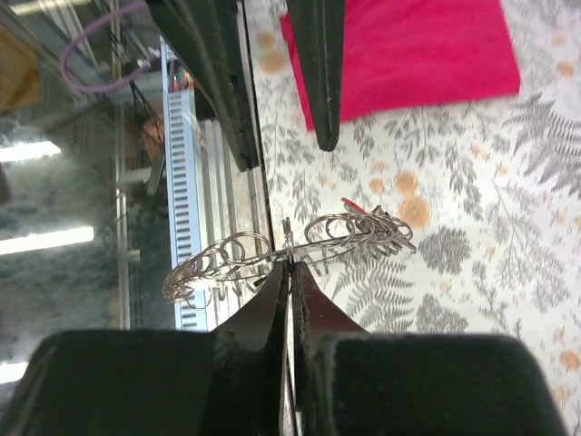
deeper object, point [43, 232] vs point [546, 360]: point [43, 232]
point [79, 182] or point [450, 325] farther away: point [79, 182]
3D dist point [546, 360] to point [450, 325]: 0.11 m
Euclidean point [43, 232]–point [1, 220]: 0.07 m
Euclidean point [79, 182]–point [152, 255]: 0.16 m
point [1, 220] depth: 0.49 m
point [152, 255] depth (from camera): 0.46 m
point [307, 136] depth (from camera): 0.48 m
